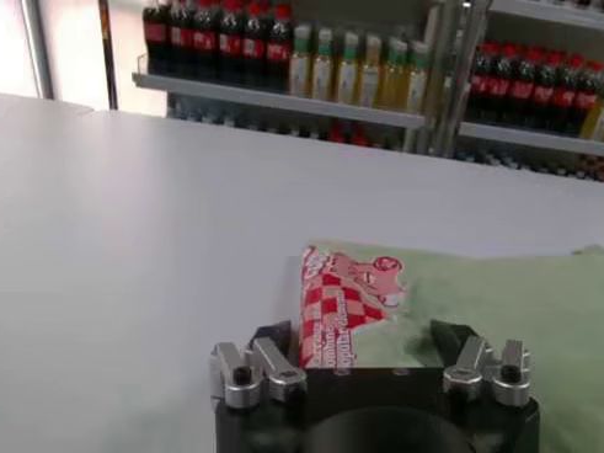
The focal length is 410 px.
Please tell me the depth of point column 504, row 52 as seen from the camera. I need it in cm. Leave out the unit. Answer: 118.5
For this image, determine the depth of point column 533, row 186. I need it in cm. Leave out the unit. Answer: 51.9
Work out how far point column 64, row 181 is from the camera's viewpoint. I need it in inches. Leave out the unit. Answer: 15.1
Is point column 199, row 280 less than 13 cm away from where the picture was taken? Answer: No.
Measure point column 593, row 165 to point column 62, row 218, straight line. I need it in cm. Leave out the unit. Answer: 170.5
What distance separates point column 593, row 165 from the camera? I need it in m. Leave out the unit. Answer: 1.430
